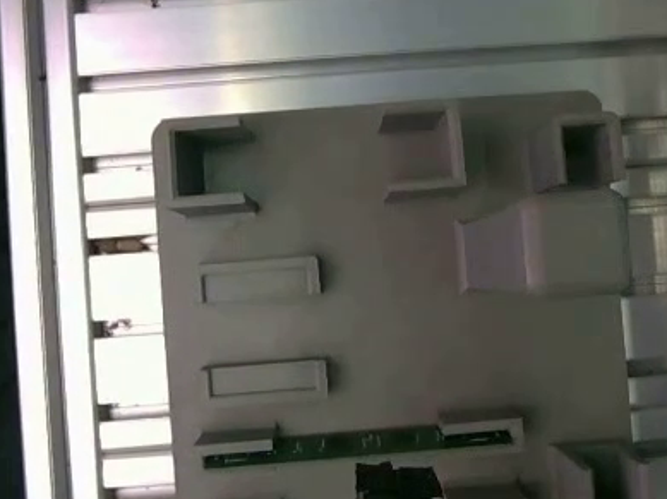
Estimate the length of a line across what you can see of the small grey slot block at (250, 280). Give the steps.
True size ≈ 5.5 cm
Endpoints: (200, 285), (319, 275)
Size in pixels = √((319 − 200)² + (285 − 275)²) = 119 px
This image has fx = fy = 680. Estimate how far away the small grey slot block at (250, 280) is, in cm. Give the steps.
Distance = focal length × true size / size in pixels = 680 × 5.5 / 119 = 31.4 cm
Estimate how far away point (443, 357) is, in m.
0.321
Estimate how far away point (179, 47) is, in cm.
33.2
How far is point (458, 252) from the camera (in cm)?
32.2
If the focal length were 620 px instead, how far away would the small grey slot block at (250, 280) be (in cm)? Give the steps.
Distance = focal length × true size / size in pixels = 620 × 5.5 / 119 = 28.7 cm
